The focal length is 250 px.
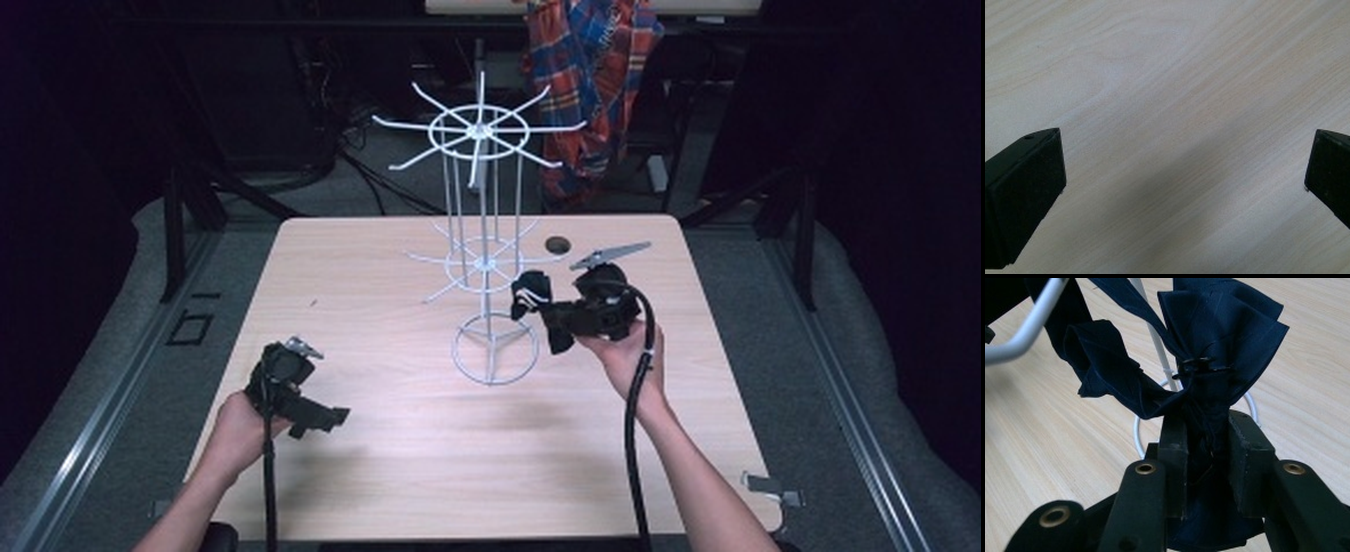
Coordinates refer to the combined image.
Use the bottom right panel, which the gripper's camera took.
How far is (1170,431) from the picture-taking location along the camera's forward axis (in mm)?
86

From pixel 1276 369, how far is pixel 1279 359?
1.6 centimetres

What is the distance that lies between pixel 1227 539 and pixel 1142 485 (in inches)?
1.61

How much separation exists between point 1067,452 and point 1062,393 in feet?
0.290

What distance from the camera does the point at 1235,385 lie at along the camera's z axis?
0.301 feet

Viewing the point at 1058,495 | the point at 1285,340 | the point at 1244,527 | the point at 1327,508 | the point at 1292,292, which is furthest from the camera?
the point at 1292,292

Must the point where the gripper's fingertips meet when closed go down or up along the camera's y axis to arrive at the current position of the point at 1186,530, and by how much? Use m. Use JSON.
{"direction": "down", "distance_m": 0.034}

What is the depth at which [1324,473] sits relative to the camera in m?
0.215

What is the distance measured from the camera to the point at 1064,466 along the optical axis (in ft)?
0.937

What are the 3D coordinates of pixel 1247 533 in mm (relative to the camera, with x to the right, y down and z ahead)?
(28, 41, 84)

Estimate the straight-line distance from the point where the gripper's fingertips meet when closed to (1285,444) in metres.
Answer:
0.161

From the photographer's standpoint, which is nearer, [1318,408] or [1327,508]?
[1327,508]

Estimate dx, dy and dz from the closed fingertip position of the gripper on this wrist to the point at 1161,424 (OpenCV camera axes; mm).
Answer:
(-22, 4, 169)

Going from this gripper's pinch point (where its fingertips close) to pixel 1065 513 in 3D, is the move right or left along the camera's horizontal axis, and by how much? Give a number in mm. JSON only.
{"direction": "left", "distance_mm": 40}

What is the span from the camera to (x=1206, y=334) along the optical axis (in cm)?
8.9

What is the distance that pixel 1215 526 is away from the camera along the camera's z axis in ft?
0.279

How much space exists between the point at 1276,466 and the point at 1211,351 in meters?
0.045

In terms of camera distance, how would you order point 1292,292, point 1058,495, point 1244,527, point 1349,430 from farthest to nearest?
point 1292,292 → point 1058,495 → point 1349,430 → point 1244,527

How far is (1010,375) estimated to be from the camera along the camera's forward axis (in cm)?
38.4

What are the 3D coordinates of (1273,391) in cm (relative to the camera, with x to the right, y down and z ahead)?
(11.6, -2.6, 26.6)

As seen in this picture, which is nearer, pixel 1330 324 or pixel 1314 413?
pixel 1314 413

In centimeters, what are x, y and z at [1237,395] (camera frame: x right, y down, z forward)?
(2.6, -0.7, 9.2)

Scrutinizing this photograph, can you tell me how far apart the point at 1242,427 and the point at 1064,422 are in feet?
0.913

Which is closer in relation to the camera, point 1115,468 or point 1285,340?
point 1115,468

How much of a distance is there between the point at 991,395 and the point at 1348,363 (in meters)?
0.468

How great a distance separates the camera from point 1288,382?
0.266m

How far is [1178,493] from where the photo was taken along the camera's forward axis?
7.6 cm
